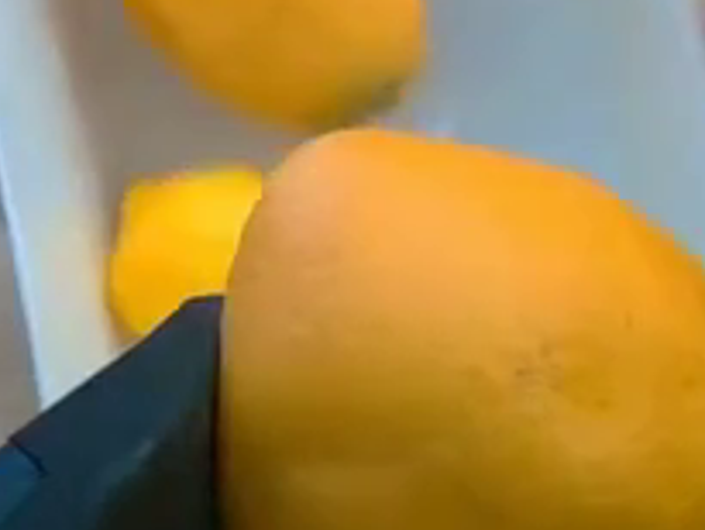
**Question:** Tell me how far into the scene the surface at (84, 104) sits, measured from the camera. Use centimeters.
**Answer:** 26.5 centimeters

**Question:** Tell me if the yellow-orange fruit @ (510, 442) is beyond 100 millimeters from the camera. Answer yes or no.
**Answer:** no

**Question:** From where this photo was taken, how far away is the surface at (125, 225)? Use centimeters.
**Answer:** 23.4 centimeters

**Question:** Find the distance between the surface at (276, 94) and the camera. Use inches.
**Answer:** 9.4 inches

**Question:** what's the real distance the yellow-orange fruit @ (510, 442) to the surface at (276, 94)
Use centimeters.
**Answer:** 16.7 centimeters

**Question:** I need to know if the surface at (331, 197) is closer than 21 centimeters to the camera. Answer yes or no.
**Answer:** yes

